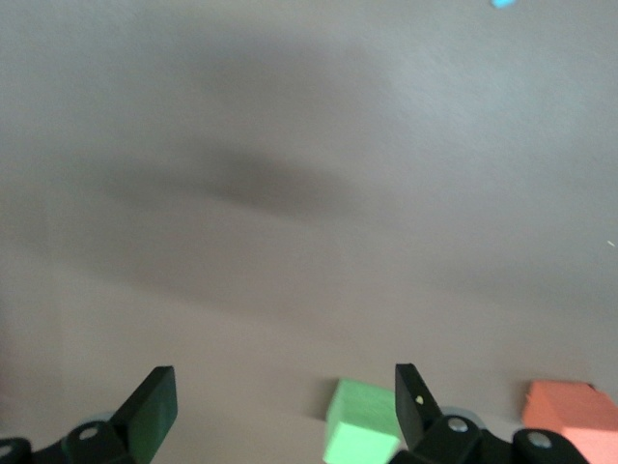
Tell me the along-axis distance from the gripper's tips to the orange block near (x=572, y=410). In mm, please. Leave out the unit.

169

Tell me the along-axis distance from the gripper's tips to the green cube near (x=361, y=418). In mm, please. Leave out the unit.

186

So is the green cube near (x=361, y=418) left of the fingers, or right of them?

right

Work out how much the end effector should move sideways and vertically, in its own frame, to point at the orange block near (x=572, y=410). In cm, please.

right 25.8, down 12.8

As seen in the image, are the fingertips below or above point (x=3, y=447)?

above

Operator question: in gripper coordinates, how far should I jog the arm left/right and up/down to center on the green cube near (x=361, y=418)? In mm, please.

right 62, down 144

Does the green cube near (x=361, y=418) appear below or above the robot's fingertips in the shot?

below

